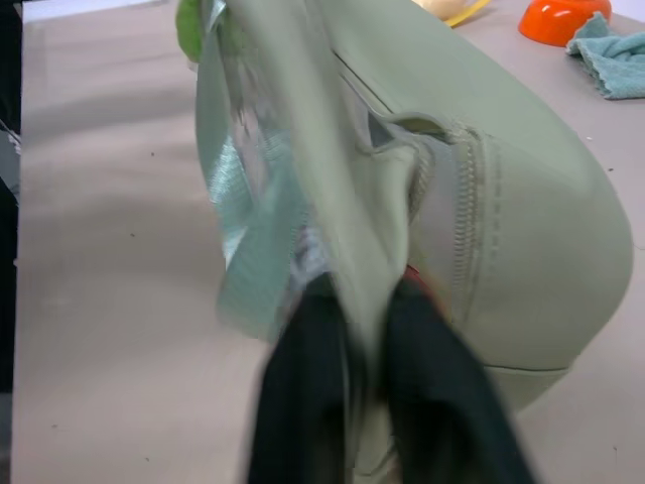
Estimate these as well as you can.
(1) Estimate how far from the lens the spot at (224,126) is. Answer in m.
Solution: roughly 0.204 metres
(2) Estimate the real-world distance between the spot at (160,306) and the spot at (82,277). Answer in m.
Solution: roughly 0.062 metres
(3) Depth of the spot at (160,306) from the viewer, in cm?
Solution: roughly 24.1 centimetres
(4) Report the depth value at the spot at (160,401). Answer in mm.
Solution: roughly 201 millimetres
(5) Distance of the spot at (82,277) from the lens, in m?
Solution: roughly 0.257 metres
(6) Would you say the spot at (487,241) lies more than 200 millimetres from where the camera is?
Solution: no
